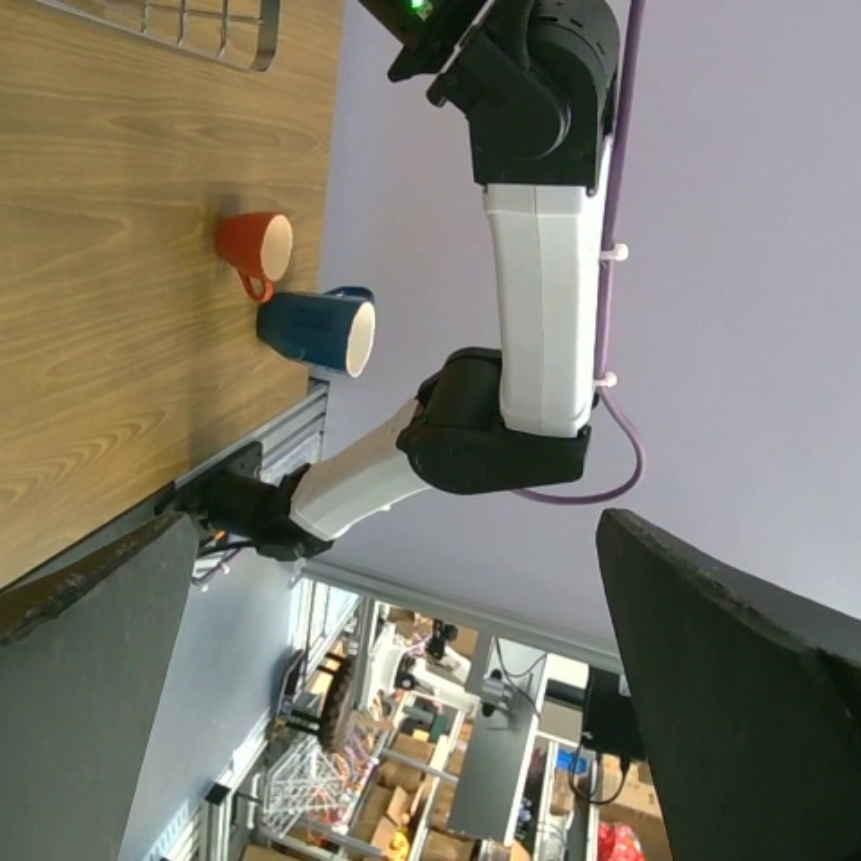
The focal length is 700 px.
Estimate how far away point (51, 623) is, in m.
0.088
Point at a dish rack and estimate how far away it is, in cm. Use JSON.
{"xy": [235, 34], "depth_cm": 61.1}
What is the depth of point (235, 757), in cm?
102.3
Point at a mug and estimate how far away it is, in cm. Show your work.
Location: (327, 330)
Edges: (257, 332), (373, 332)
Size in pixels = 373 - 257 = 116 px
Actual size ~ 12.9 cm
Distance from the camera = focal length * actual size / size in pixels = 700 * 12.9 / 116 = 77.8 cm
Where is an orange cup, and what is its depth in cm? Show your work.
Location: (255, 241)
Edges: (237, 216), (281, 275)
Size in pixels = sqrt((281 - 237)**2 + (275 - 216)**2) = 74 px
Actual size ~ 6.6 cm
Distance from the camera = focal length * actual size / size in pixels = 700 * 6.6 / 74 = 62.4 cm
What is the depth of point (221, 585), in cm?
83.5
